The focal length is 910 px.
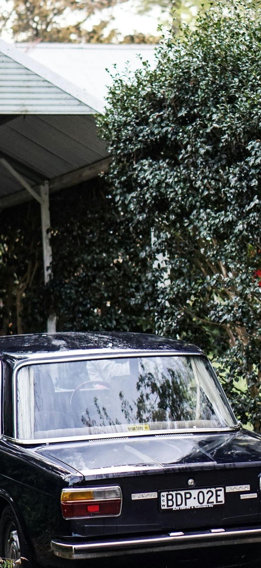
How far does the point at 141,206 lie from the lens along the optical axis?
8898 mm

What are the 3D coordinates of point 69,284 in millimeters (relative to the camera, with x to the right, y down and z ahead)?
(-841, 12, 12511)

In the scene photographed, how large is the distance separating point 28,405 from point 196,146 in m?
3.13

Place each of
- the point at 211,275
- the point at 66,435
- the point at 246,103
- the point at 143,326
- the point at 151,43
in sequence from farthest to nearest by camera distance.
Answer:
the point at 151,43, the point at 143,326, the point at 211,275, the point at 246,103, the point at 66,435

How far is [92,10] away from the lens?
1324 inches

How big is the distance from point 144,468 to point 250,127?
330cm

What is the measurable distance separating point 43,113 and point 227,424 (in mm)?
4950

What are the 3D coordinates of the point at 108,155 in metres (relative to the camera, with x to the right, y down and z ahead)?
(-0.27, -1.57, 11.09)

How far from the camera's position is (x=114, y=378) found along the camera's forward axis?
597cm

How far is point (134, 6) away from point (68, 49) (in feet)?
45.2

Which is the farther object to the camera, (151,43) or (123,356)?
(151,43)

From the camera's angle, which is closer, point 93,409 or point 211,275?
point 93,409

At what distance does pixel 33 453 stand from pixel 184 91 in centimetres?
400

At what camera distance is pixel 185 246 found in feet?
28.8

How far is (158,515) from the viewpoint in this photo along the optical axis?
16.4 feet

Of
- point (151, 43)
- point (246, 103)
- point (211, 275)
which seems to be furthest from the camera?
point (151, 43)

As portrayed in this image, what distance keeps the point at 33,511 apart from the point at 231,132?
11.9ft

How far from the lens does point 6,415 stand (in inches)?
229

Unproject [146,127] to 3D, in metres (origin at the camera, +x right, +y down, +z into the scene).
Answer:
(0.15, -1.50, 8.65)

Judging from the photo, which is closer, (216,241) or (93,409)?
(93,409)

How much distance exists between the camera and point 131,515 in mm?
4942

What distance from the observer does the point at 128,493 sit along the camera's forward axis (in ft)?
16.2

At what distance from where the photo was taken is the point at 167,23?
91.5 feet
